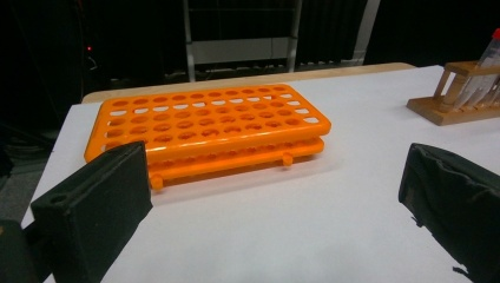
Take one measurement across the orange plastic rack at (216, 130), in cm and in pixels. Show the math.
Real span: about 24.1 cm
Opposite edges: (88, 148), (331, 126)
Span in pixels = sqrt((331 - 88)^2 + (148 - 126)^2) = 244 px
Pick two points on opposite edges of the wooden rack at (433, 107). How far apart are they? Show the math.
Real span: about 9.1 cm
Opposite edges: (453, 63), (453, 123)
Span in pixels = 123 - 63 = 60 px
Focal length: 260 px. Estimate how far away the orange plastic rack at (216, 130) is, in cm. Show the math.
Depth = focal length * real span / span in pixels = 260 * 24.1 / 244 = 25.7 cm
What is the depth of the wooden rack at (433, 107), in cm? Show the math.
Depth = focal length * real span / span in pixels = 260 * 9.1 / 60 = 39.4 cm
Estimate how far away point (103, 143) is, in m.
0.235
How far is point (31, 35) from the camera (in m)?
1.049
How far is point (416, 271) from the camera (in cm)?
19.5
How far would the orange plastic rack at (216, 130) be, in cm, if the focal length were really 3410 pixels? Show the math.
Depth = focal length * real span / span in pixels = 3410 * 24.1 / 244 = 336.8 cm
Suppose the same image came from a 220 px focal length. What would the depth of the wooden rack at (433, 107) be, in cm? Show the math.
Depth = focal length * real span / span in pixels = 220 * 9.1 / 60 = 33.4 cm
